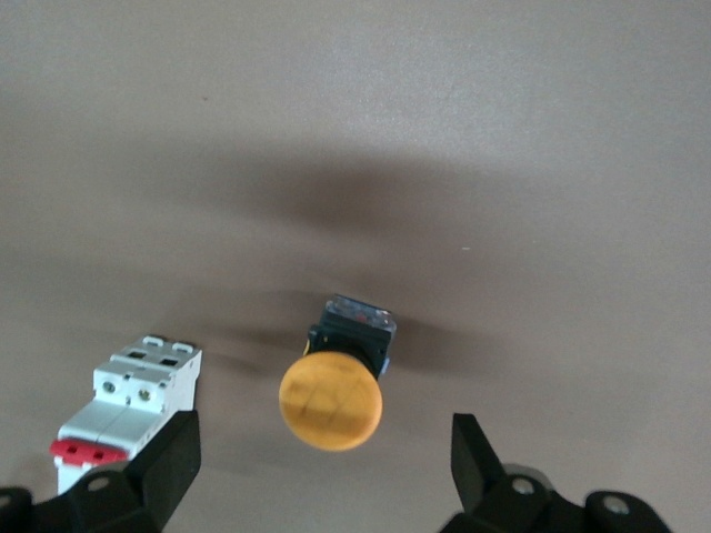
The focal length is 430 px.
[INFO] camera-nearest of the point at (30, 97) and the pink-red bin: Not in frame
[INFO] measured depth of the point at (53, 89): 8.2 in
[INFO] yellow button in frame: True
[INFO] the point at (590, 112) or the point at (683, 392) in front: The point at (590, 112)
